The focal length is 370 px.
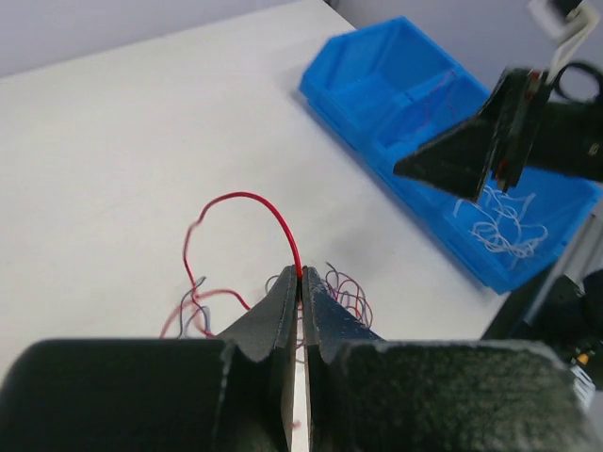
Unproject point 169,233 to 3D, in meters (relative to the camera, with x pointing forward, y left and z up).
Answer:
(0.458, 0.167, -0.002)

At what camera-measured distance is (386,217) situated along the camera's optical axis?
1.873 feet

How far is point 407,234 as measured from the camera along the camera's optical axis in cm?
56.6

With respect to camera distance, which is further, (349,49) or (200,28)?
(200,28)

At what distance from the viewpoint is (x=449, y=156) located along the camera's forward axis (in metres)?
0.301

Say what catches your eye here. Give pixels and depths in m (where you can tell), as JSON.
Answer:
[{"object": "bin", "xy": [377, 66], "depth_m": 0.730}, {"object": "red cable", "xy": [247, 196]}]

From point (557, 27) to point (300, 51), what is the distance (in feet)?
1.718

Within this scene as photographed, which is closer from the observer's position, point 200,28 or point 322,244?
point 322,244

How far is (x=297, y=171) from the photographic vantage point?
563mm

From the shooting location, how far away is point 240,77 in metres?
0.629

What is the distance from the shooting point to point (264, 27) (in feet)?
2.349

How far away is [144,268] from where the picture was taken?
42.9cm

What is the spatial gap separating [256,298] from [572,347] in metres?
0.457

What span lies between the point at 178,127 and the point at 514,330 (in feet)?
1.891

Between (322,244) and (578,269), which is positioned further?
(578,269)

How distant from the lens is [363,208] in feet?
1.856

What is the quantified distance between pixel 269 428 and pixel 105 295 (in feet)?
1.334

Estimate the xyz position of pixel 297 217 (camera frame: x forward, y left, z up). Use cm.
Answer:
(52.3, 0.9, 1.9)
